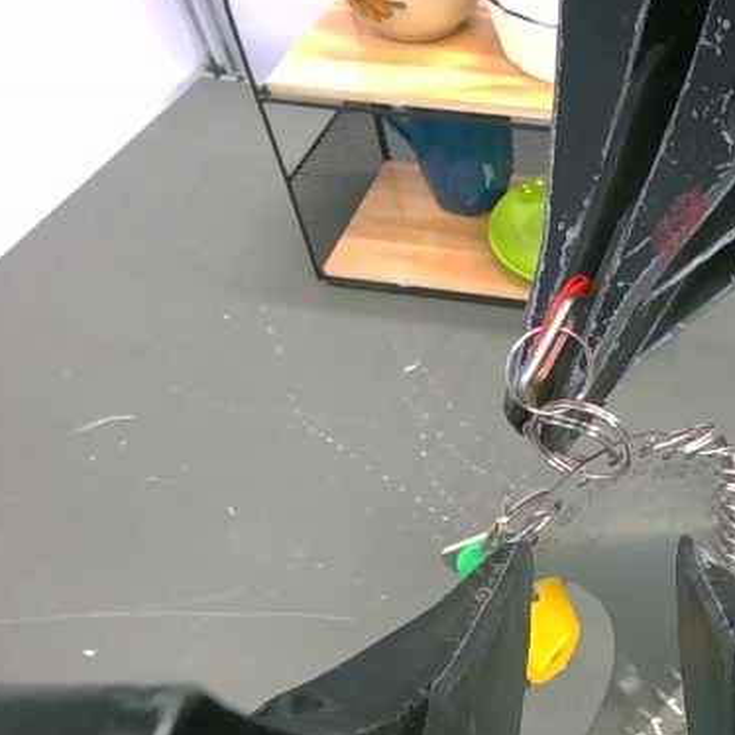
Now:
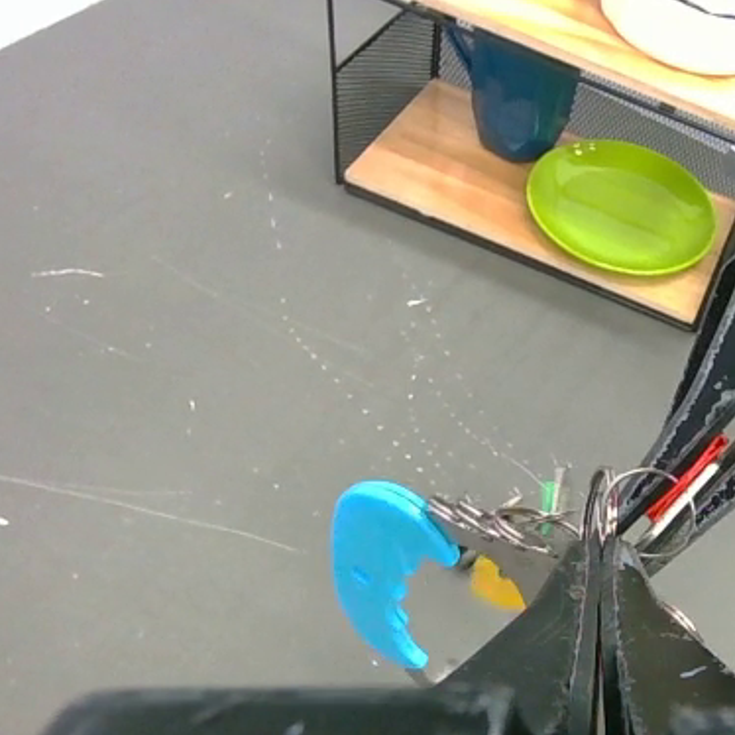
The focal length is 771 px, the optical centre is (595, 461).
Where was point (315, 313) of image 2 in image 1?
[323, 401]
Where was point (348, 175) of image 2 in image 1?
[328, 269]
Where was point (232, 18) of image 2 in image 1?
[200, 160]
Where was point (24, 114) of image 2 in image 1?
[42, 296]
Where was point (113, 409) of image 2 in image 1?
[163, 532]
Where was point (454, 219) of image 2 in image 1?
[431, 282]
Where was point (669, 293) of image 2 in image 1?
hidden
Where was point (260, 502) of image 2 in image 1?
[307, 582]
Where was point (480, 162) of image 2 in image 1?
[444, 224]
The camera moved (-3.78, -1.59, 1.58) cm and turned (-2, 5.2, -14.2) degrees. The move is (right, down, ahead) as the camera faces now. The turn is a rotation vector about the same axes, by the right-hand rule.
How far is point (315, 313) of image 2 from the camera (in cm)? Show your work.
In image 1: (323, 401)
Lens distortion: small
With the camera's turn undone = (323, 401) rotated by (2, -5.2, 14.2) degrees = (268, 295)
Parallax in x = 268 - 315 = -47 px
Pixels from centre = 268 - 595 = -327 px
Depth = (focal length · move right - pixels from centre · move ahead) / parallax = (771 · (-3.78) - (-327) · 1.58) / (-47) = (-2914.38 - (-516.66)) / (-47) = -2397.72 / (-47) = 51.0 cm
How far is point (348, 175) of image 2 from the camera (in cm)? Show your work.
In image 1: (328, 269)
Lens distortion: small
With the camera's turn undone = (328, 269) rotated by (2, -5.2, 14.2) degrees = (306, 162)
Parallax in x = 306 - 348 = -42 px
Pixels from centre = 306 - 595 = -289 px
Depth = (focal length · move right - pixels from centre · move ahead) / parallax = (771 · (-3.78) - (-289) · 1.58) / (-42) = (-2914.38 - (-456.62)) / (-42) = -2457.76 / (-42) = 58.5 cm
